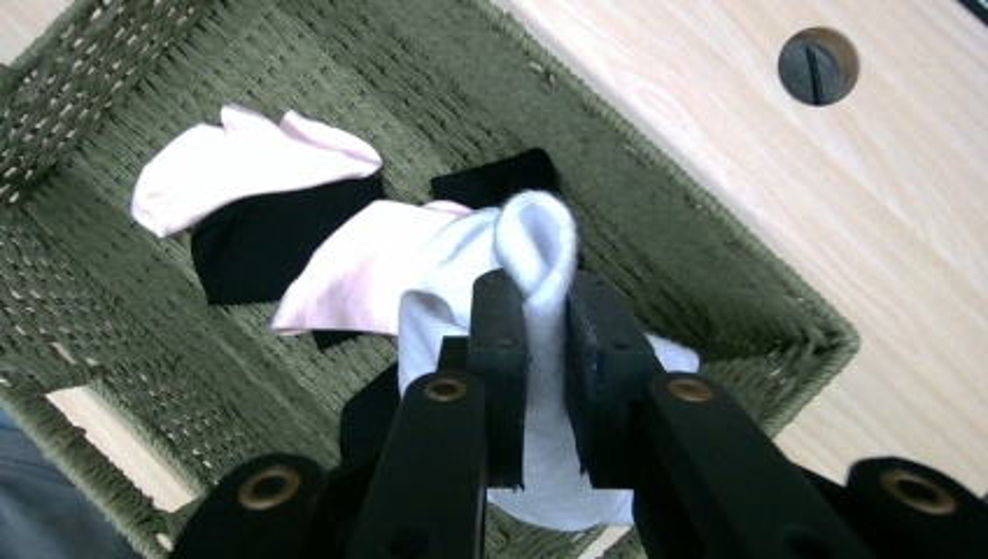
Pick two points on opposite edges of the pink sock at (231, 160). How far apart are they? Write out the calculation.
Physical span ≈ 13.0 cm
Edge pixels: (134, 189), (339, 128)
Span in pixels = √((339 − 134)² + (189 − 128)²) = 214 px
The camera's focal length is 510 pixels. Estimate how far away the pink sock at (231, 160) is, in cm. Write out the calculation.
Distance from the camera = focal length × physical span / span in pixels = 510 × 13.0 / 214 = 31.0 cm
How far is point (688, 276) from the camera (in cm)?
27.6
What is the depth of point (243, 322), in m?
0.318
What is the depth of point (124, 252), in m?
0.322
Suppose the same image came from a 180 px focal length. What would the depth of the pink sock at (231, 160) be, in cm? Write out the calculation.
Distance from the camera = focal length × physical span / span in pixels = 180 × 13.0 / 214 = 10.9 cm
